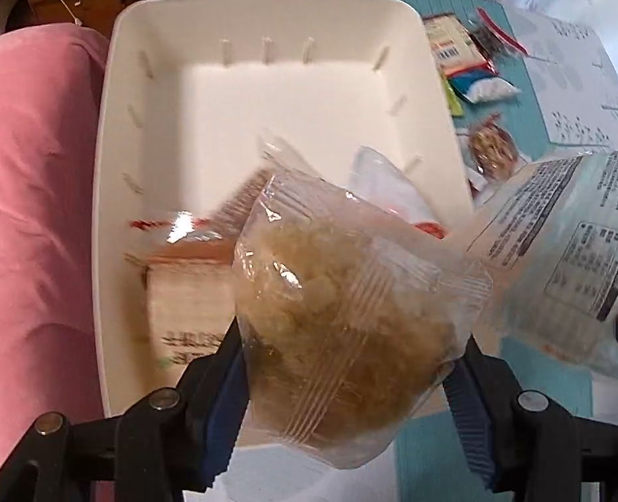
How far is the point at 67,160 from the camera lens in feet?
1.595

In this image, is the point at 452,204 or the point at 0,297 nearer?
the point at 452,204

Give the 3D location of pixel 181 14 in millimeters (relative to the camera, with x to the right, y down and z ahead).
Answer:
(-108, -189, 280)

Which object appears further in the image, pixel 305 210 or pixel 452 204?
pixel 452 204

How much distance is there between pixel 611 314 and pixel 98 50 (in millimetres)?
700

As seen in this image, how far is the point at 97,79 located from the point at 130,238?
42.9 centimetres

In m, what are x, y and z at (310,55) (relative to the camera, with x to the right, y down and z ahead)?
(-0.001, -0.182, 0.352)

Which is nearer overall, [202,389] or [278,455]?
[202,389]

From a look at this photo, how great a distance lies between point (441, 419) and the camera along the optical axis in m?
0.314

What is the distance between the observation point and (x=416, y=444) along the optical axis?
1.005 ft

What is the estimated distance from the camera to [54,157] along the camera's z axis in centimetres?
46.2

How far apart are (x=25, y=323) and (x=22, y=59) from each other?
0.371 meters

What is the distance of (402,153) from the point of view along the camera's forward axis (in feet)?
1.143

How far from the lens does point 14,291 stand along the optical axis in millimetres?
408

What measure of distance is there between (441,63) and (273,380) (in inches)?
15.16

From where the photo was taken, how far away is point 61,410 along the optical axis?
16.09 inches

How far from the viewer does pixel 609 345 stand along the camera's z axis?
0.125 meters

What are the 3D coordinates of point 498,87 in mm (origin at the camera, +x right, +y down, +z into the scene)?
(193, -166, 362)

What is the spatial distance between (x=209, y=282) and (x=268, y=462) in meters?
0.152

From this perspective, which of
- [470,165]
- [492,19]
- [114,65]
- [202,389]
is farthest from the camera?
[492,19]

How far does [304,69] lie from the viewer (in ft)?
1.178

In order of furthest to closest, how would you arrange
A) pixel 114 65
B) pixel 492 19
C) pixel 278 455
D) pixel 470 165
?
1. pixel 492 19
2. pixel 470 165
3. pixel 278 455
4. pixel 114 65

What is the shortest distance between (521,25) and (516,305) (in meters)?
0.466
